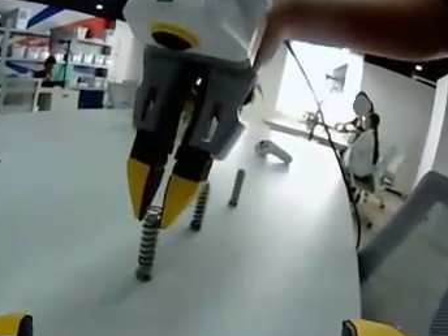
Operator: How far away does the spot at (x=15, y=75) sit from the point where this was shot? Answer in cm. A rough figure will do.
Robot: Roughly 376 centimeters from the viewpoint.
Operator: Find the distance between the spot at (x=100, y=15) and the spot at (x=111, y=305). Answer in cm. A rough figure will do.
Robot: Straight line: 671 centimeters.
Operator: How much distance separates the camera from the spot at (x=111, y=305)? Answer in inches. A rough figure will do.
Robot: Around 7 inches.
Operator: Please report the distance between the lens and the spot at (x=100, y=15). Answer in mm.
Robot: The camera is 5157 millimeters from the spot at (x=100, y=15).
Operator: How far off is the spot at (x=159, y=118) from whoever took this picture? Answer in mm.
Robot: Around 191 millimeters.
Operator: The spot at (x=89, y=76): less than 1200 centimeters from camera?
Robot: Yes
